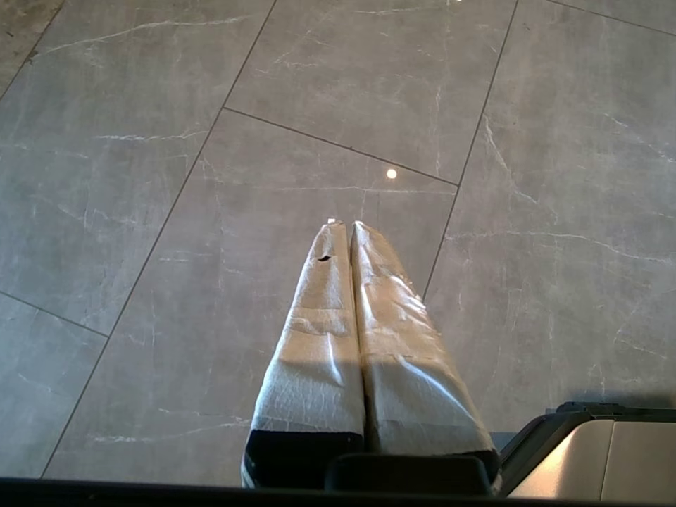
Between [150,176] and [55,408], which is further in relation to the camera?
[150,176]

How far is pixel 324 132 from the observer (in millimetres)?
753

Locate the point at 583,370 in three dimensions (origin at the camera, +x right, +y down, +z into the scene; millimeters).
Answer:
(339, 164, 659)

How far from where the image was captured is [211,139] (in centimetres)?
73.9

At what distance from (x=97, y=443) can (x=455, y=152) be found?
682mm

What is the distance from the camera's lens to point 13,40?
77.8cm

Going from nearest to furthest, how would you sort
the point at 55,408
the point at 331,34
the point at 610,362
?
the point at 55,408, the point at 610,362, the point at 331,34

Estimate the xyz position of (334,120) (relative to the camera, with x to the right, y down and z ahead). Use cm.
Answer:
(-0.9, -21.9, 76.0)

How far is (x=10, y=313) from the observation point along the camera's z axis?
639 mm

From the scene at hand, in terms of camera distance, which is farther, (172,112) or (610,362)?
(172,112)

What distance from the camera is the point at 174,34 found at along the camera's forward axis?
0.797 m

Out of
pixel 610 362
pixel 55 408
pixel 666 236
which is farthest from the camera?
pixel 666 236

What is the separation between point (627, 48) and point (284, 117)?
60.4 centimetres

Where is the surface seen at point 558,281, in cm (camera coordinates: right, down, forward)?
(32.1, 4.1, 69.7)

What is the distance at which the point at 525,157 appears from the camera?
756 millimetres

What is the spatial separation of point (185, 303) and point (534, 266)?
52.0 cm

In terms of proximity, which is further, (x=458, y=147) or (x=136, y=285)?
(x=458, y=147)

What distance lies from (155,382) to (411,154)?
0.520 metres

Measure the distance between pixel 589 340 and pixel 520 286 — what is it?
0.118 metres

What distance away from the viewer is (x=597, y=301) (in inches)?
27.20

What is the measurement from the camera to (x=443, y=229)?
711 millimetres

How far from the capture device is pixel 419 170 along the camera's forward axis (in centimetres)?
74.0

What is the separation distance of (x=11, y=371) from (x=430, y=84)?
2.588 ft
